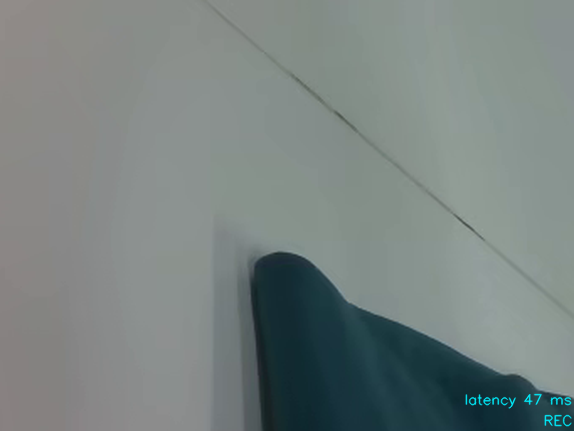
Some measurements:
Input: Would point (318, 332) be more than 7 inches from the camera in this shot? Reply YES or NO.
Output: YES.
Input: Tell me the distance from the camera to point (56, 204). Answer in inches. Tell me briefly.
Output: Measured from the camera, point (56, 204) is 11 inches away.
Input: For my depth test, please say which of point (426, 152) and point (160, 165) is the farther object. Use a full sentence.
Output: Checking point (426, 152) against point (160, 165), the farther from the camera turns out to be point (426, 152).
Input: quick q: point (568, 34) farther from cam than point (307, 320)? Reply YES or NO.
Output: YES.
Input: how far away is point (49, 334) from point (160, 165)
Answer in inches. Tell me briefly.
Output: Straight-line distance, point (160, 165) to point (49, 334): 3 inches.
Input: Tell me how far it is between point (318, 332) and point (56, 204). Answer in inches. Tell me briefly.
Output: The distance separating point (318, 332) and point (56, 204) is roughly 4 inches.
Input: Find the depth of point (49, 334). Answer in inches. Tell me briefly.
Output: Judging by eye, point (49, 334) is 10 inches from the camera.
